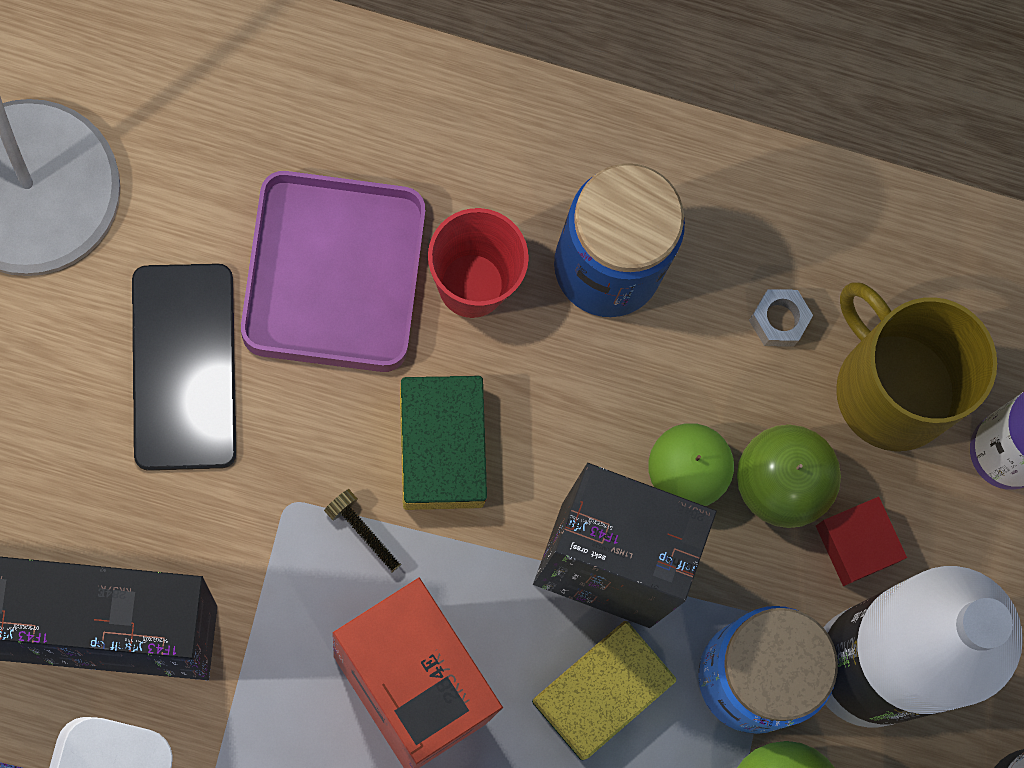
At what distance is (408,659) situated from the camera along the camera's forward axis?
145.8cm

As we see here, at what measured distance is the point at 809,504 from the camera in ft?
5.340

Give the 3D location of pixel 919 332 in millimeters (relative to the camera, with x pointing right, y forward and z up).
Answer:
(300, 1693, 38)

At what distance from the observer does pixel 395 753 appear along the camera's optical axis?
1.616 metres

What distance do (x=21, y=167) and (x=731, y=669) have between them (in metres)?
0.610

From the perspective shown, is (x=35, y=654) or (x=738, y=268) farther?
(x=738, y=268)

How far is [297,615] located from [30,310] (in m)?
0.297

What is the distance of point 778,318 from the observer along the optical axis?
1716 millimetres

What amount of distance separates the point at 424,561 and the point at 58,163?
1.297ft

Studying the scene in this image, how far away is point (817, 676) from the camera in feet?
5.075

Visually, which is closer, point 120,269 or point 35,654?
point 35,654

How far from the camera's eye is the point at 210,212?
1.701 m

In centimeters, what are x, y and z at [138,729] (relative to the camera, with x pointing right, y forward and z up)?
(-20.3, 125.1, -18.8)

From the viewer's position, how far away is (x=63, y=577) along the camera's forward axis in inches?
57.50

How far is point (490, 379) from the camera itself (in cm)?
169.1

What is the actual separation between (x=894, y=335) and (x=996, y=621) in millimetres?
390

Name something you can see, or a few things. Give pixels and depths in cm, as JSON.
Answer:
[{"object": "phone", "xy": [183, 367], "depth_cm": 166.8}, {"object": "bolt", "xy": [360, 527], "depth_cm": 164.6}]

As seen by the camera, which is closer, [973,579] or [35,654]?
[973,579]
